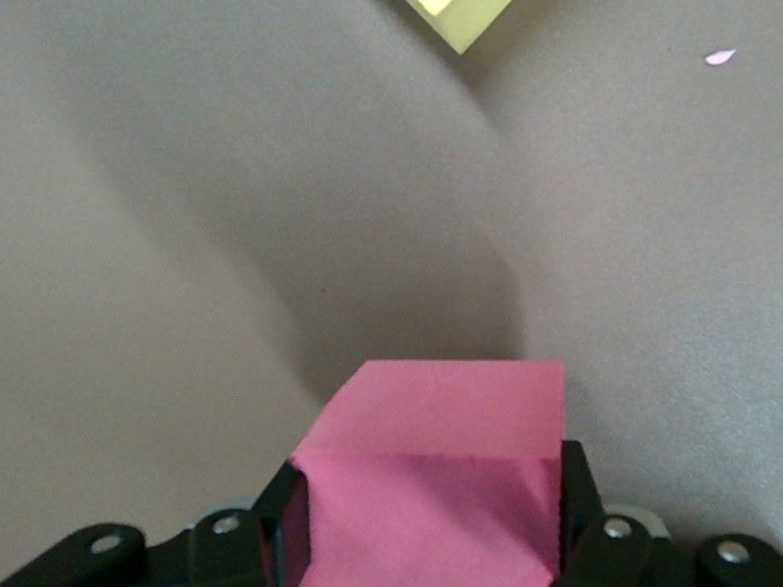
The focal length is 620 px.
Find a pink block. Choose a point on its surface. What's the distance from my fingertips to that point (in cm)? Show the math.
Where the fingertips would meet: at (440, 487), depth ≈ 16.4 cm
Pink block: at (430, 458), depth ≈ 12.4 cm
Forward = object depth − fingertip depth = 12.4 − 16.4 = -4.0 cm
Right of the fingertips ≈ 0.0 cm
Down from the fingertips ≈ -2.1 cm
Distance = √(forward² + right² + down²) = √((-4.0)² + 0.0² + (-2.1)²) = 4.5 cm
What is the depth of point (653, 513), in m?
0.220
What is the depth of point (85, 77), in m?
0.211
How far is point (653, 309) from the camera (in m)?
0.208
